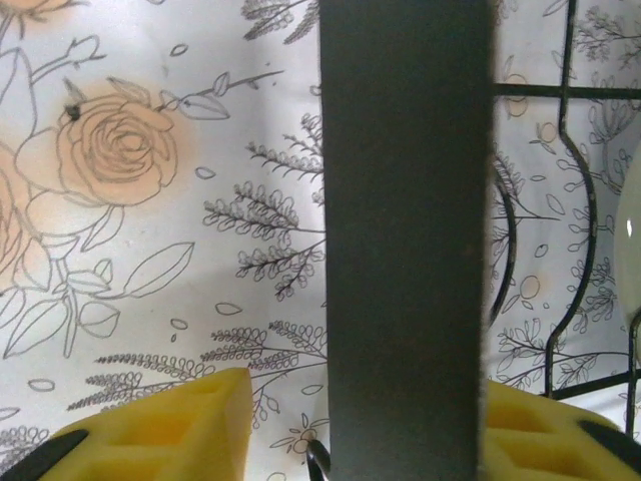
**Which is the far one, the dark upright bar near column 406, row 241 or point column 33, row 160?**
It's point column 33, row 160.

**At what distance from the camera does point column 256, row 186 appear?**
Approximately 105 mm.

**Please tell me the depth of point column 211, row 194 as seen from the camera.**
Somewhere near 101 mm.

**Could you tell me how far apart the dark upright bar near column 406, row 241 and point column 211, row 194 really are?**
Somewhere around 63 mm.

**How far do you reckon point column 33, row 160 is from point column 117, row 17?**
About 38 mm apart.

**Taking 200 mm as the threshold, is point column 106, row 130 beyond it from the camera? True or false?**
False.

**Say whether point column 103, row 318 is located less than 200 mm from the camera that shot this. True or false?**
True.

